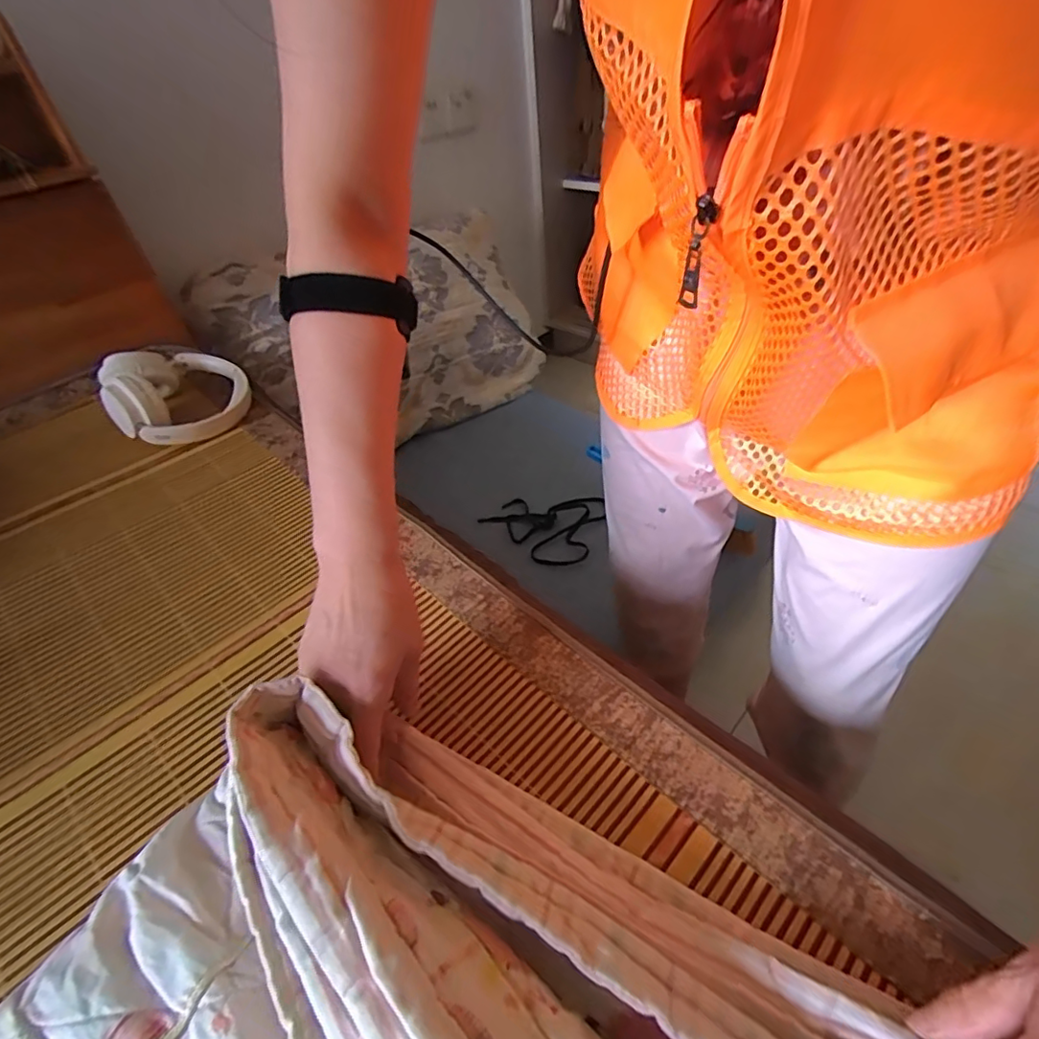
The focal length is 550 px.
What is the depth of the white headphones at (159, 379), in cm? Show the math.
Opposite edges: (99, 396), (252, 396)
True size ≈ 20.4 cm
Size in the image = 252 - 99 = 153 px
Distance from the camera = focal length * true size / size in the image = 550 * 20.4 / 153 = 73.3 cm
